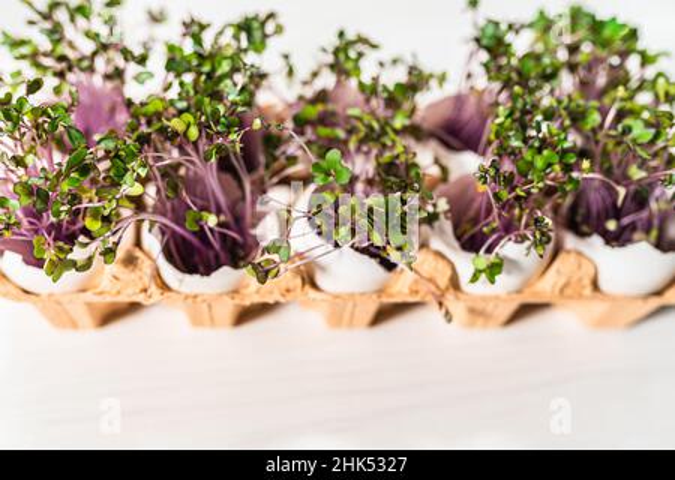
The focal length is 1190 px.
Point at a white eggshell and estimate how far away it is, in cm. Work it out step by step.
Position in the image: (510, 255)
Edge pixels: (429, 245), (534, 276)
Span in pixels = √((534 − 429)² + (276 − 245)²) = 109 px
Real span ≈ 4.0 cm
Distance from the camera = focal length × real span / span in pixels = 1190 × 4.0 / 109 = 43.7 cm
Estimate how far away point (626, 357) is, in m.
0.475
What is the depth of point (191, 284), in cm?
42.7
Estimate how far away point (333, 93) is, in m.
0.469
